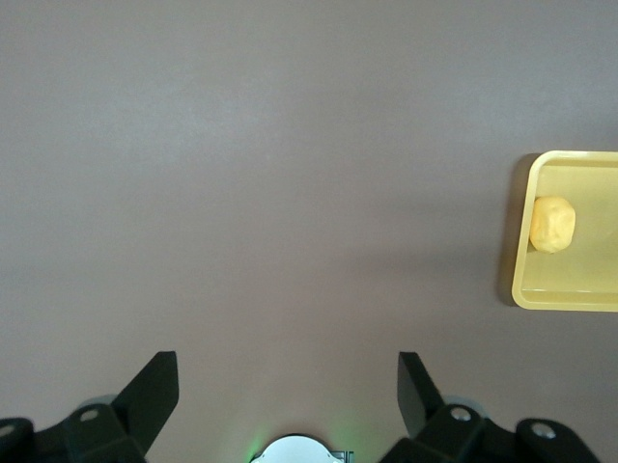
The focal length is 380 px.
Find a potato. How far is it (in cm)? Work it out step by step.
Pixel: (552, 223)
Edge pixels: (548, 253), (556, 197)
Size in pixels = sqrt((556 - 548)^2 + (253 - 197)^2) = 57 px
Actual size: about 8.9 cm
Distance = focal length * actual size / size in pixels = 380 * 8.9 / 57 = 59.3 cm
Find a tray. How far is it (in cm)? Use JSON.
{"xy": [579, 289], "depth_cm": 64.1}
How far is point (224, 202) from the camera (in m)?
0.627
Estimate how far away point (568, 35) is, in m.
0.557
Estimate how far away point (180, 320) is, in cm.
67.5
